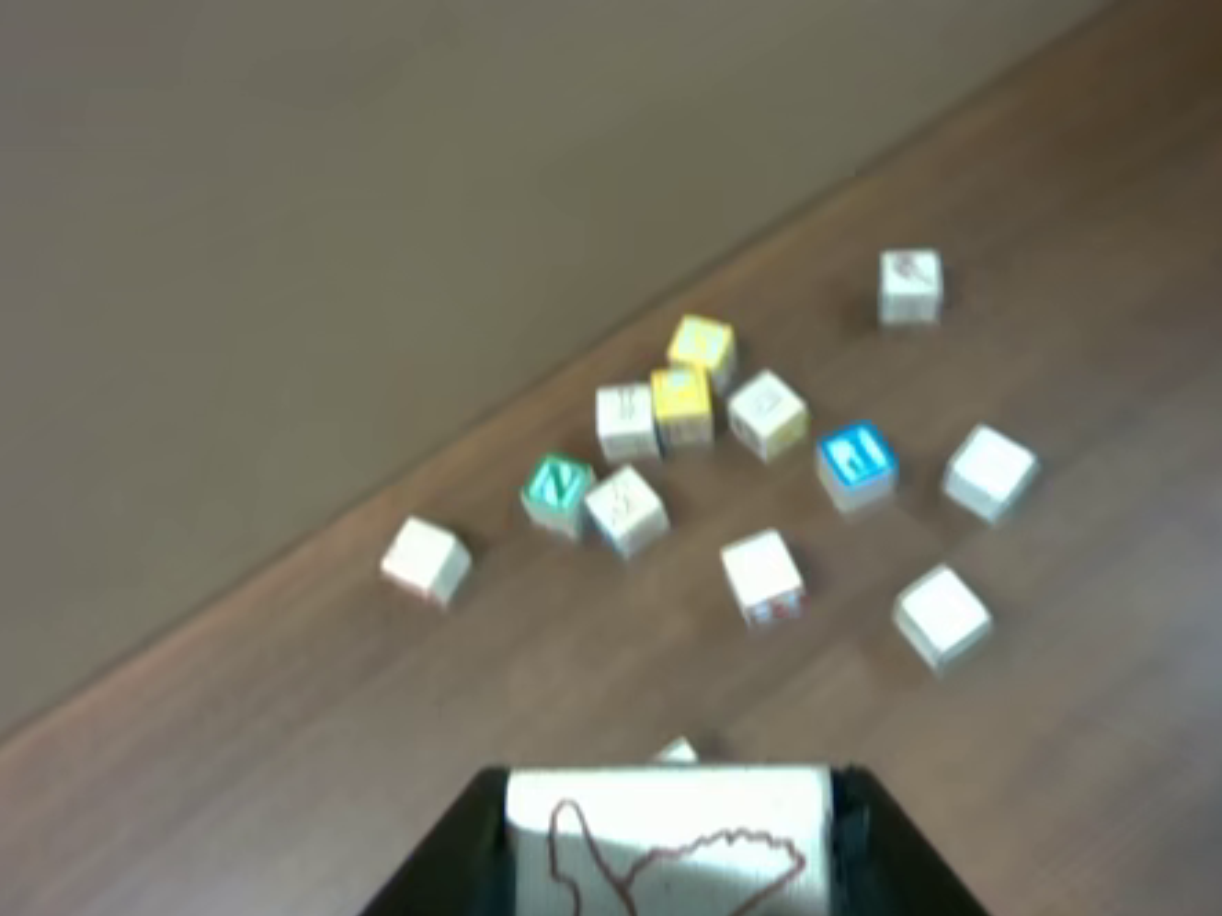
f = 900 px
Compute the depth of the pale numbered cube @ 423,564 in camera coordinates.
~0.458 meters
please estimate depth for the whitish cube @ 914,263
~0.500 meters
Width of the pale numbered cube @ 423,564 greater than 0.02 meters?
yes
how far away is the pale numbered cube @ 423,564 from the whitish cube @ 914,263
~0.313 meters
